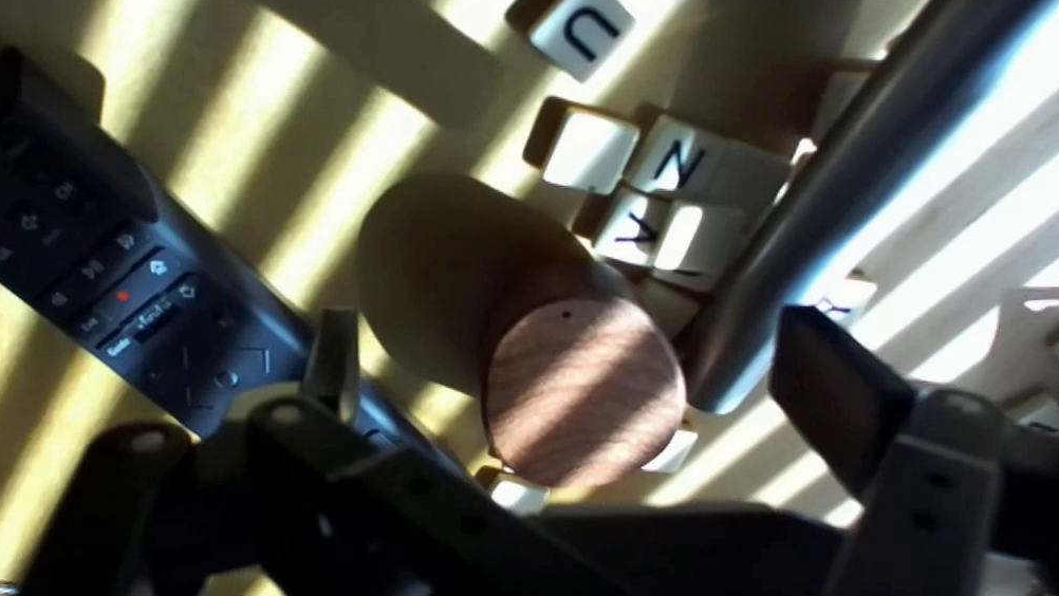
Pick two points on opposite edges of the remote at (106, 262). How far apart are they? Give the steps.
Real span: about 4.3 cm
Opposite edges: (51, 322), (170, 195)
Apparent span = sqrt((170 - 51)^2 + (322 - 195)^2) = 174 px
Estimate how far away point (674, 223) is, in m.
0.195
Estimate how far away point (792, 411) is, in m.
0.154
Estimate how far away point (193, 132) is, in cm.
18.2
